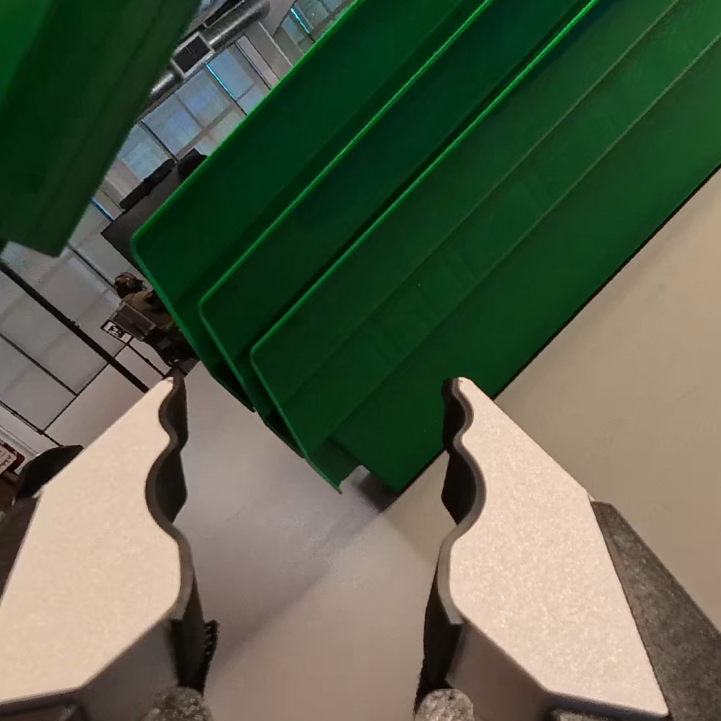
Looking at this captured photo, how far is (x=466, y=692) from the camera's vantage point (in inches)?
2.64

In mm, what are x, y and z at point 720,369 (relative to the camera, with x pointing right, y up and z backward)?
(116, -6, -184)

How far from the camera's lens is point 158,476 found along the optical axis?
0.302 ft

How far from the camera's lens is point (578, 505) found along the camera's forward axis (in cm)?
9.2

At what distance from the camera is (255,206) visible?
187mm

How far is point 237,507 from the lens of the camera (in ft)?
1.174

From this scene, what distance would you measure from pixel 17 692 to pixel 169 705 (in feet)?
0.060

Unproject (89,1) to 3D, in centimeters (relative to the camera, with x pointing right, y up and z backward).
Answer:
(-10.2, 13.0, -20.3)

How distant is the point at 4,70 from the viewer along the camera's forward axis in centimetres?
18.7

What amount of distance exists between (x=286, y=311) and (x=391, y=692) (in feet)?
0.451

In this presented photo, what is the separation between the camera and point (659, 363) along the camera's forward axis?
20.3 centimetres

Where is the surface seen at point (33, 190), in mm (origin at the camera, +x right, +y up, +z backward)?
(-139, 69, -218)

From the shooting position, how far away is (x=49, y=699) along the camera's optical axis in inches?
2.07

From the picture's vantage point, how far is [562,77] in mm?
226
